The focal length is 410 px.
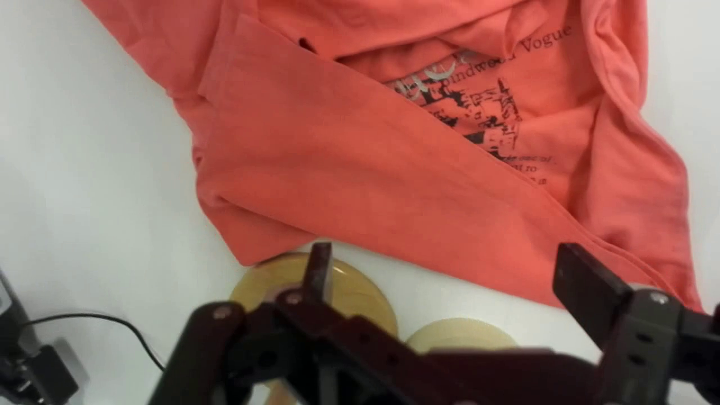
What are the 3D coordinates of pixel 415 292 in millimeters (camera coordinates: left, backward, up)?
(-47, -363, -78)

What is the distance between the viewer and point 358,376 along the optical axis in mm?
84

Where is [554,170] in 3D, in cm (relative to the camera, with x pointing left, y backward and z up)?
(-14.1, -30.2, 2.4)

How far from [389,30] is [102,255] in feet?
1.10

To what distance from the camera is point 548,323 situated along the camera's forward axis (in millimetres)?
355

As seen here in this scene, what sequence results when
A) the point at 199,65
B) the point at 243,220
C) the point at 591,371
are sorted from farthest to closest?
the point at 243,220
the point at 199,65
the point at 591,371

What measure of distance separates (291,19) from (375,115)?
88 millimetres

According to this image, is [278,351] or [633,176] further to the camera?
[633,176]

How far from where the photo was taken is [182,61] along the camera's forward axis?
310 millimetres

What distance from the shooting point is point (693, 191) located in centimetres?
28.9

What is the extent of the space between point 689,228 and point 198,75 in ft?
1.24

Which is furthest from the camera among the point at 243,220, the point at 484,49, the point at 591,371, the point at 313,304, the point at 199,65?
the point at 243,220

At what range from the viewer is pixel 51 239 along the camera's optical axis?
397 millimetres

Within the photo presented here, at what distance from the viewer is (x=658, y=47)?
0.27 metres

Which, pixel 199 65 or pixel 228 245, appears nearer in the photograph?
pixel 199 65

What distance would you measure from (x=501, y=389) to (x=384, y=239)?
0.817 ft

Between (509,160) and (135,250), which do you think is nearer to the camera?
(509,160)

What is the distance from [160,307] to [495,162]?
34.2 cm

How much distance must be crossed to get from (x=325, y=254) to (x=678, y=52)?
0.27 m

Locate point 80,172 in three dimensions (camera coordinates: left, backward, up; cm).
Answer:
(24.9, -36.5, 2.7)

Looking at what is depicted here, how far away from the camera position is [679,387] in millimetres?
361

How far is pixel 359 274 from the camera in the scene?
14.22 inches

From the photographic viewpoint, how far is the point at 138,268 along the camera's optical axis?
1.292 ft
